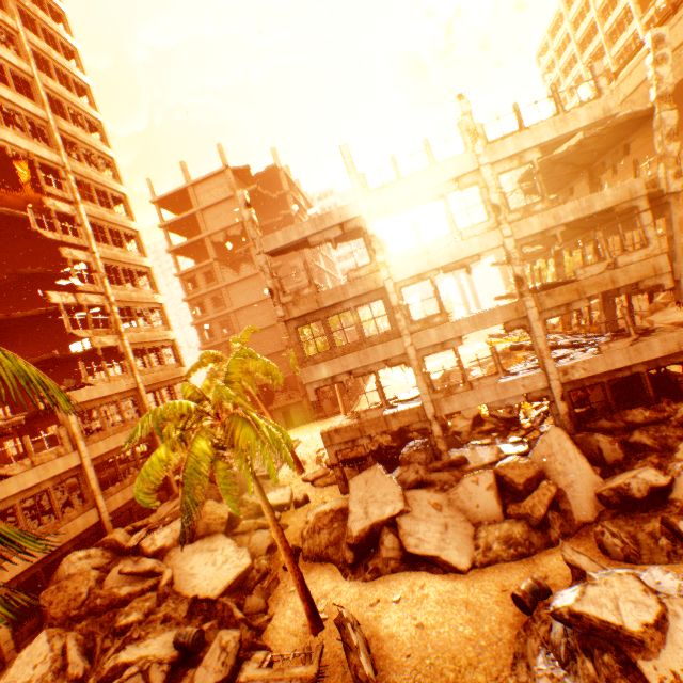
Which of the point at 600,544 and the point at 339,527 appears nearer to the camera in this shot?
the point at 600,544

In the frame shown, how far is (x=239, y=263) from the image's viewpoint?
1740 inches

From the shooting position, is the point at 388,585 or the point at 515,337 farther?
the point at 515,337

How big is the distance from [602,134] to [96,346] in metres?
27.6

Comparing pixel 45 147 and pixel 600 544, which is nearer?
pixel 600 544

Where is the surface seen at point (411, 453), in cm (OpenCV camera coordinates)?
(309, 493, 1509)

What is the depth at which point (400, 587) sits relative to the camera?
10461 mm

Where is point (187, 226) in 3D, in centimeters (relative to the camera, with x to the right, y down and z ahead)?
(-1947, -1449, 4312)

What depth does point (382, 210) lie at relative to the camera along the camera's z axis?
50.5 ft

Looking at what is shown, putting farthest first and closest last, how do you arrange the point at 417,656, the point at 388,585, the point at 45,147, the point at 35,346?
the point at 35,346 → the point at 45,147 → the point at 388,585 → the point at 417,656

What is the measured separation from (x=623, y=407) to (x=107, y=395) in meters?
25.9

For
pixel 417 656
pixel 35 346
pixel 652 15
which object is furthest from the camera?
pixel 652 15

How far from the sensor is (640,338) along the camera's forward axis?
1378 cm

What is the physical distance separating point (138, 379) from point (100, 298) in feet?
18.5

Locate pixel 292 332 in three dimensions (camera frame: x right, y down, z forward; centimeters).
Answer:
(-222, -41, 1560)

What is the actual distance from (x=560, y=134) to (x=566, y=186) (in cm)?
844

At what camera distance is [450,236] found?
14.1 metres

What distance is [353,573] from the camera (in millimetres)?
11922

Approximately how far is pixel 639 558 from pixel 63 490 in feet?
100

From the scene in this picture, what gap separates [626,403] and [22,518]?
25.7 metres

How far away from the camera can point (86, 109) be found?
25750 millimetres

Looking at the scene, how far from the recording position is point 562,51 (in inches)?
1959

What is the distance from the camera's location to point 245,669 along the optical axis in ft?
28.0
